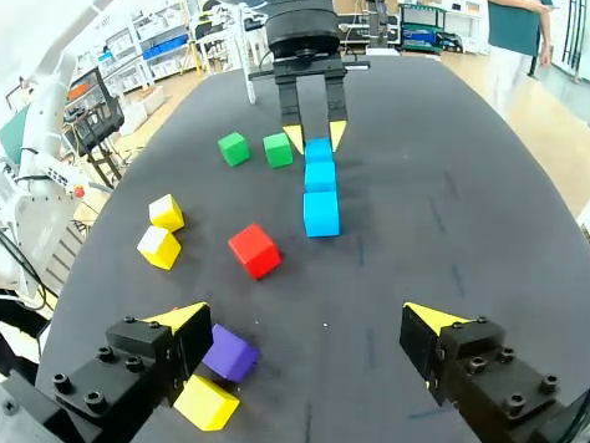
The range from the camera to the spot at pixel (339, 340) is 18.0 cm.
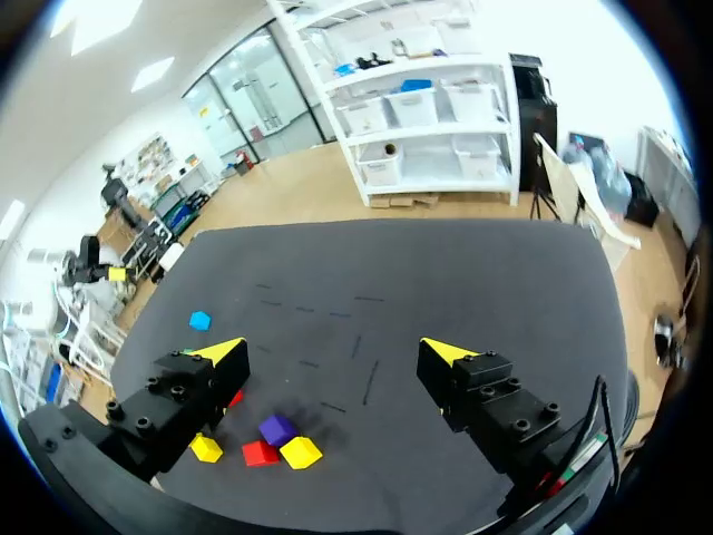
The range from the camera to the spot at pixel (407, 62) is 90.7 cm.
